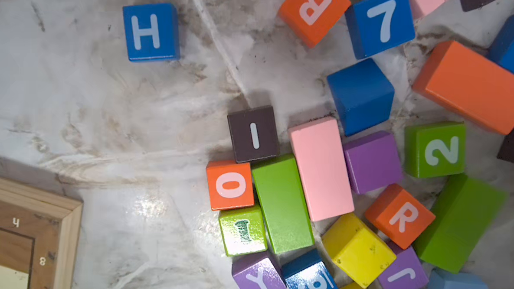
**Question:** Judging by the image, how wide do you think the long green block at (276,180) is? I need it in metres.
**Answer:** 0.028 m.

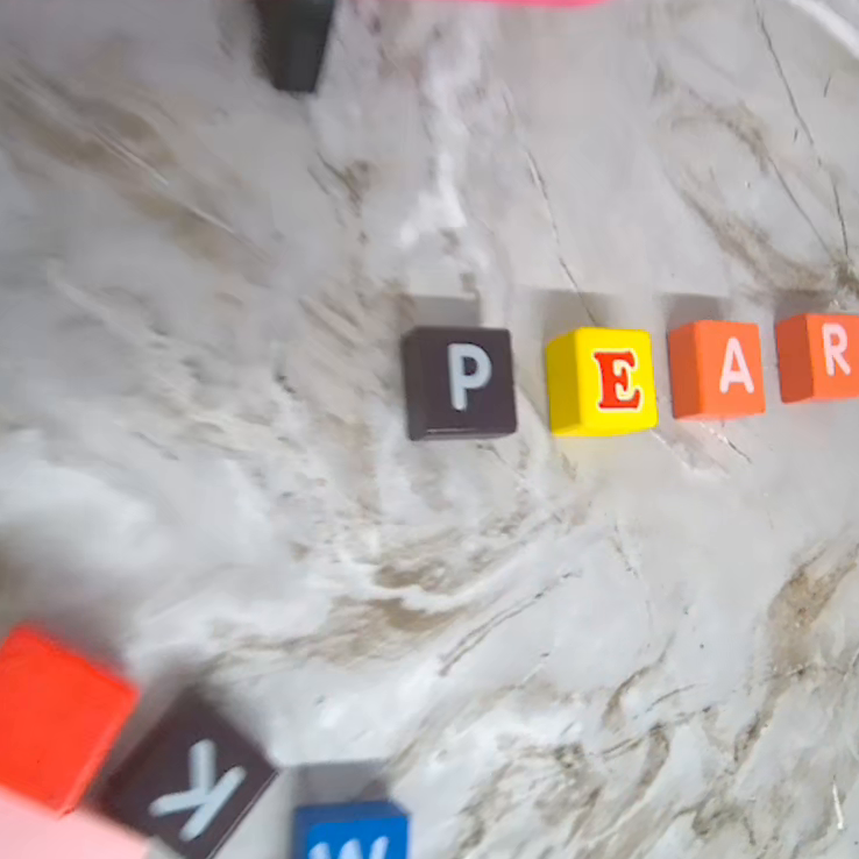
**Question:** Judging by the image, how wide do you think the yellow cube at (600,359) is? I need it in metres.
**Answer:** 0.033 m.

